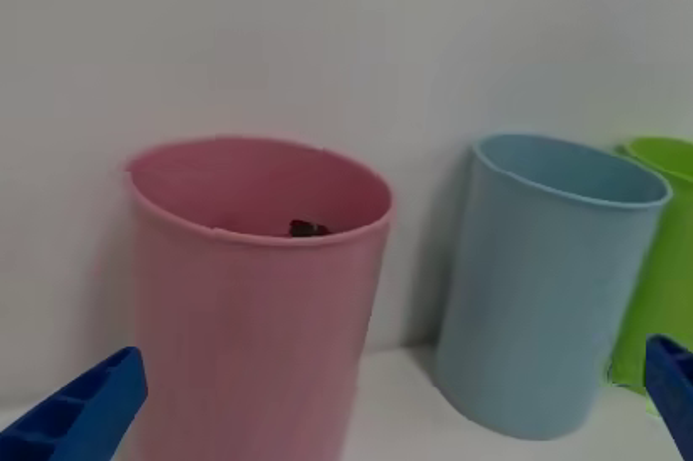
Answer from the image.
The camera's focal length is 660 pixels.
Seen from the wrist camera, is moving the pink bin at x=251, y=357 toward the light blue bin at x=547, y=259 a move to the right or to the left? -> right
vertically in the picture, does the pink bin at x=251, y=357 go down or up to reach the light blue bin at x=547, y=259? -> up
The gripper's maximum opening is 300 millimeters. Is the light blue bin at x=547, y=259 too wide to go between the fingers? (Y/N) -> N
